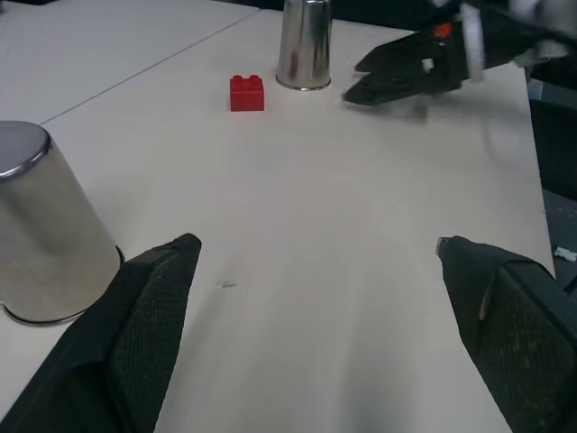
Q: Tell me which of the spot at pixel column 345, row 295 and the spot at pixel column 250, row 125 sits nearer to the lens. Answer in JSON.
A: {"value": "spot at pixel column 345, row 295"}
Q: Which one is deeper in the image, the spot at pixel column 306, row 274 or the spot at pixel column 158, row 262? Answer in JSON.
A: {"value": "spot at pixel column 306, row 274"}
Q: is the spot at pixel column 62, row 314 more distant from the lens than the spot at pixel column 552, row 303
Answer in JSON.
A: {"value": true}
Q: is the camera less than 3 inches away from the spot at pixel column 220, row 300
Answer in JSON.
A: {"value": false}
